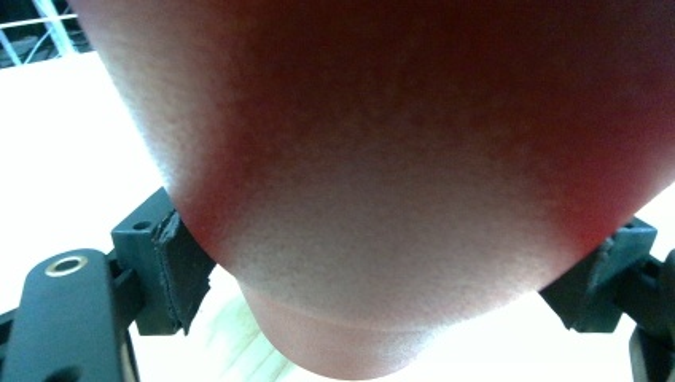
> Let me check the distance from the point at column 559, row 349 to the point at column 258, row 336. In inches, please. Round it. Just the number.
6
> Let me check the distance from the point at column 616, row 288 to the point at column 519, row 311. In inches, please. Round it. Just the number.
6
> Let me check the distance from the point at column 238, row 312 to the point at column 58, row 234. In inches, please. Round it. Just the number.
5
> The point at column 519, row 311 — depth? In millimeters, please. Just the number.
201
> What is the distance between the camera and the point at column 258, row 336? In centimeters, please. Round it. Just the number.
18
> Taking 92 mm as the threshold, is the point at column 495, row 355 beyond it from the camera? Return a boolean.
True
